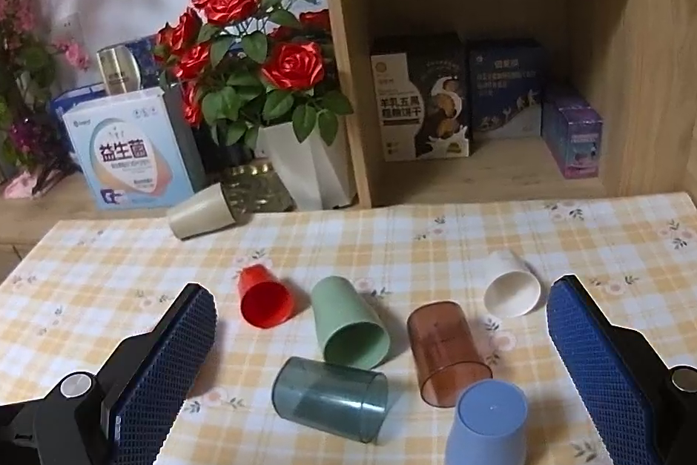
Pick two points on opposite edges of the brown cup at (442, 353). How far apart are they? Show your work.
Real span ≈ 5.8 cm
Endpoints: (416, 366), (473, 339)
Apparent span = √((473 − 416)² + (366 − 339)²) = 63 px
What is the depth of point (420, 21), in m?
0.931
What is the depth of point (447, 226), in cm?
67.8
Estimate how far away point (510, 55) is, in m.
0.877
